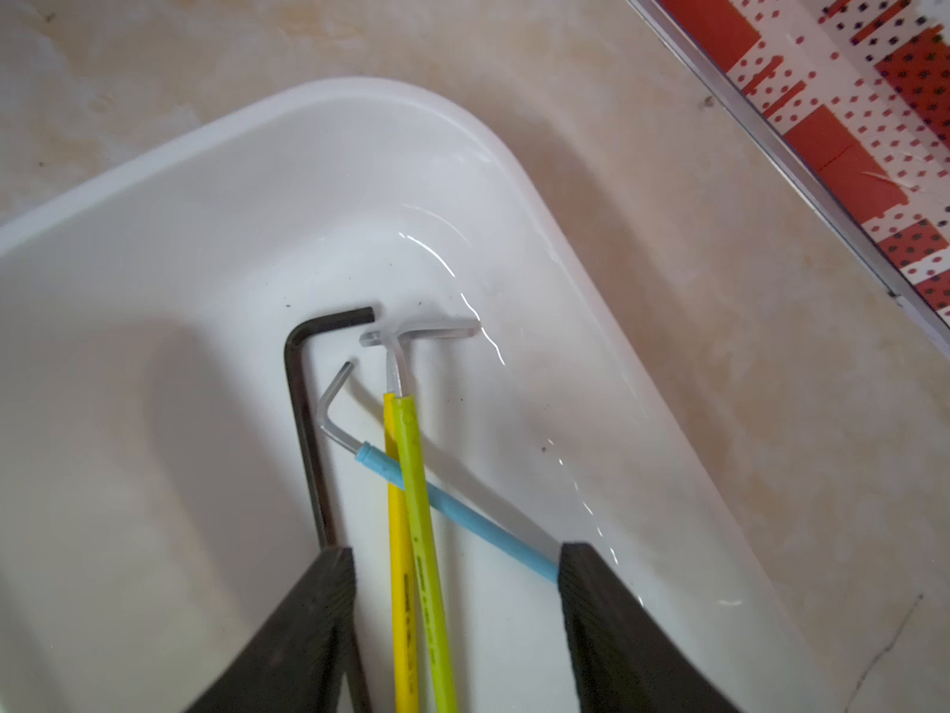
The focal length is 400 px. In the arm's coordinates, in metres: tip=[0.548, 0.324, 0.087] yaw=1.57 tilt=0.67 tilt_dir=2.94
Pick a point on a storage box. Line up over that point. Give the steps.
Storage box: pixel (62, 260)
Where the gripper would land: (430, 533)
Error right in the picture ≈ -0.103 m
Error up in the picture ≈ 0.073 m
Picture right, in the arm's axes = (cos(yaw), sin(yaw)) = (cos(1.57), sin(1.57)) = (0.001, 1.000)
Picture up, in the arm's axes = (-sin(yaw), cos(yaw)) = (-1.000, 0.001)
Move = error right × picture right + error up × picture up = -0.103 × (0.001, 1.000) + 0.073 × (-1.000, 0.001) = (-0.073, -0.103) m
Goal = tip + move = (0.548, 0.324) + (-0.073, -0.103) = (0.475, 0.221) m
Distance to move = √((-0.073)² + (-0.103)²) = 0.126 m
Lined up already (within 0.02 m)? 0.126 ≥ 0.02, so no
